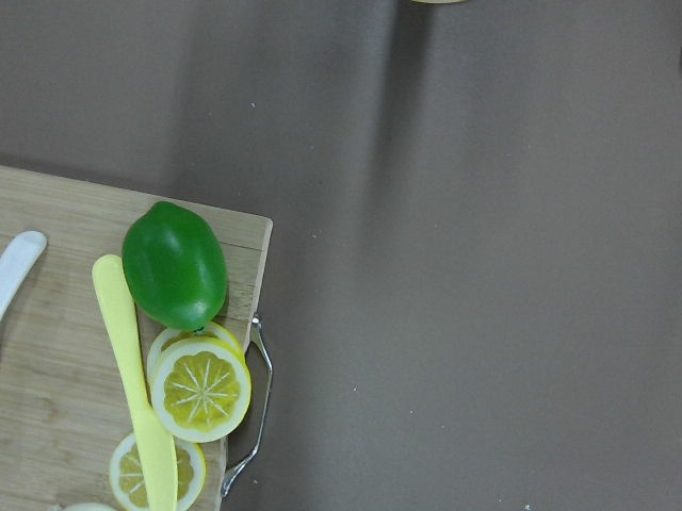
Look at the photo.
How far off is point (215, 285) from whoever took this picture? Report lengths in inches. 10.5
Measure the straight-line distance from point (359, 419) to point (556, 326). Report lengths in inches. 5.5
What's the camera depth reading for point (556, 326)? Report lengths in inches. 12.4
the depth at point (201, 303)? Report lengths in inches. 10.4
